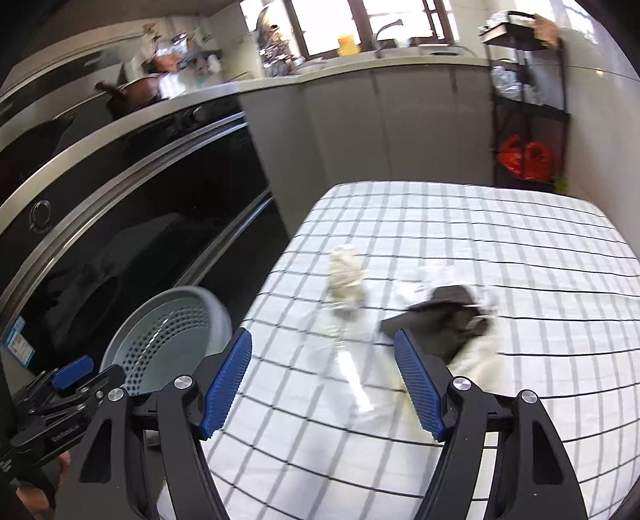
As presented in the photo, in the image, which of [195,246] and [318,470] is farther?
[195,246]

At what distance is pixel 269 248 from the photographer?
89.5 centimetres

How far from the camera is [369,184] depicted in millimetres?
525

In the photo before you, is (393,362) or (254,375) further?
(254,375)

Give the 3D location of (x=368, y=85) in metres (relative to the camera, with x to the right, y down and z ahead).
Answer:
(0.213, -0.792, 0.913)

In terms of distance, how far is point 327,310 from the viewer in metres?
0.293

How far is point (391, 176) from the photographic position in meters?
1.183

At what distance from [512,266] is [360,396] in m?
0.257

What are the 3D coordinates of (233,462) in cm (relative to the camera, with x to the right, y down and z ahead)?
(-8.3, 18.8, 16.7)

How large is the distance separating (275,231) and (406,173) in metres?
0.708

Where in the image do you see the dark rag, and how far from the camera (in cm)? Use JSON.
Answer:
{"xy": [443, 322], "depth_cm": 18.4}

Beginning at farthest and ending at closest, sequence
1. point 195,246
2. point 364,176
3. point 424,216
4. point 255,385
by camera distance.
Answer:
point 364,176 → point 195,246 → point 424,216 → point 255,385

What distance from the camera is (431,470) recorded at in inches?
5.05

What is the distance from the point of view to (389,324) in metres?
0.220

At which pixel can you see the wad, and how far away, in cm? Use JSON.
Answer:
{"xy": [346, 278], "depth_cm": 27.0}

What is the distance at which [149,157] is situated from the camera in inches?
16.94

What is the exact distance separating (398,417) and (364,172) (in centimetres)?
121.0

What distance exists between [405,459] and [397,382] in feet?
0.246

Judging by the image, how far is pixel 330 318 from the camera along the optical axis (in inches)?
11.16
